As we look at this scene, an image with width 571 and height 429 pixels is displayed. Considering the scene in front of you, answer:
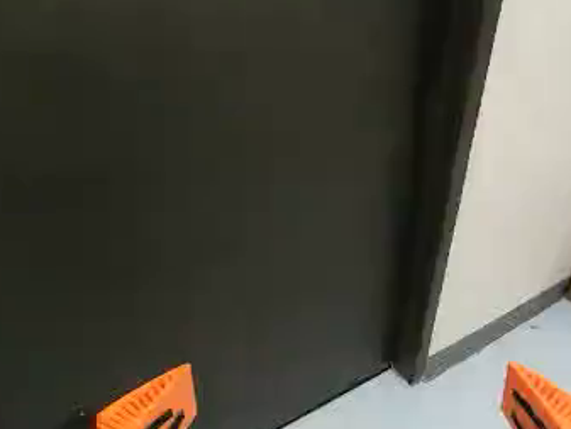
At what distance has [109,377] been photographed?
2.333ft

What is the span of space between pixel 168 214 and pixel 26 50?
238 mm

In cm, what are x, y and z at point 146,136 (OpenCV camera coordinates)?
(-17.2, -9.4, 56.6)

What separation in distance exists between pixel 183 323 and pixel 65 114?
0.370 metres

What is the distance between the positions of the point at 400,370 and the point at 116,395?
0.732 metres

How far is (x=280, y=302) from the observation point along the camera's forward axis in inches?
31.84

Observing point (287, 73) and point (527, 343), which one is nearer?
point (287, 73)

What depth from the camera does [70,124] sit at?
528 mm

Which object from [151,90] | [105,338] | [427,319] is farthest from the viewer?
[427,319]

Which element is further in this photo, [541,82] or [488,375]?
[488,375]

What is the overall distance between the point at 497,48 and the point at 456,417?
0.855 metres

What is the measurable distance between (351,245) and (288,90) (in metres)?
0.332

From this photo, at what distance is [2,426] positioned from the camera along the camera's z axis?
2.199 ft

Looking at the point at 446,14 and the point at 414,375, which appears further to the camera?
the point at 414,375

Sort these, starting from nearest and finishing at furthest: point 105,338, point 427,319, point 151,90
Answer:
point 151,90 < point 105,338 < point 427,319

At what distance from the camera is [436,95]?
70.5cm

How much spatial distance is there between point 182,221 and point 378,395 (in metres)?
0.744

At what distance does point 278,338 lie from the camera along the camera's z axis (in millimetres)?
861

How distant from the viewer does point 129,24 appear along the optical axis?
0.507m

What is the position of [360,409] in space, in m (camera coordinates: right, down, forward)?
(0.197, 0.520, 1.002)

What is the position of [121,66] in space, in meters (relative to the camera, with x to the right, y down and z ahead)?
(-0.181, -0.162, 0.522)

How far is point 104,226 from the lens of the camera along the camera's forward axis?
59.5 cm

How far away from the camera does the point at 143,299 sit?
26.33 inches
